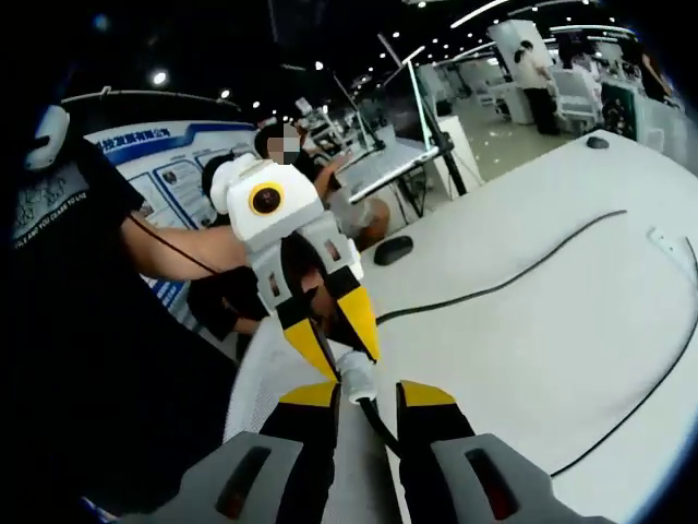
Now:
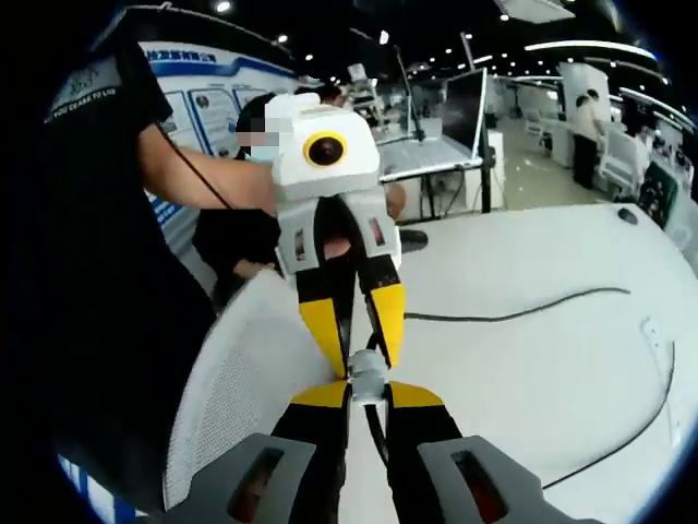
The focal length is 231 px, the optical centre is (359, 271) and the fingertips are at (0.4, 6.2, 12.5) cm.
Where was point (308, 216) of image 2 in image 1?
[275, 258]
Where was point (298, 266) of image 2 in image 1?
[276, 302]
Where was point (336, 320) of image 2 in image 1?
[316, 335]
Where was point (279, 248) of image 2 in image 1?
[260, 292]
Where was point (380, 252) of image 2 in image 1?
[338, 266]
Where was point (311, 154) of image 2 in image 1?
[256, 207]
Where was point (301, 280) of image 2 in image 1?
[281, 311]
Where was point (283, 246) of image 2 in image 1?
[261, 289]
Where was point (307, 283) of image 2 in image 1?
[286, 313]
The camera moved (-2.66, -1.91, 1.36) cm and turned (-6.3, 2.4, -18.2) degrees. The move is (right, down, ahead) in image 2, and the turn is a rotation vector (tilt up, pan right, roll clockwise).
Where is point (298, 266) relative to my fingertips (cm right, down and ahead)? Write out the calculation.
Match in image 1: (276, 302)
Lens distortion: too large to triangulate
Depth ≈ 14.6 cm
Right of the camera = (x - centre x) · depth / focal length = (298 - 359) · 14.6 / 231 = -3.9 cm
Down from the camera = (y - centre y) · depth / focal length = (266 - 271) · 14.6 / 231 = -0.3 cm
From the fingertips = (right, down, depth) - fingertips = (-3.9, -0.3, 14.6) - (0.4, 6.2, 12.5) = (-4.3, -6.5, 2.1) cm
Is that point where the fingertips would close? no
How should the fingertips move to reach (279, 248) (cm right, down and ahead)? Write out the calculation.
Match in image 1: (260, 292)
Lens distortion: too large to triangulate
Depth ≈ 15.3 cm
Right of the camera ≈ -5.5 cm
Down from the camera ≈ -1.6 cm
From the fingertips = (right, down, depth) - fingertips = (-5.5, -1.6, 15.3) - (0.4, 6.2, 12.5) = (-5.9, -7.8, 2.8) cm
Is that point where the fingertips would close? no
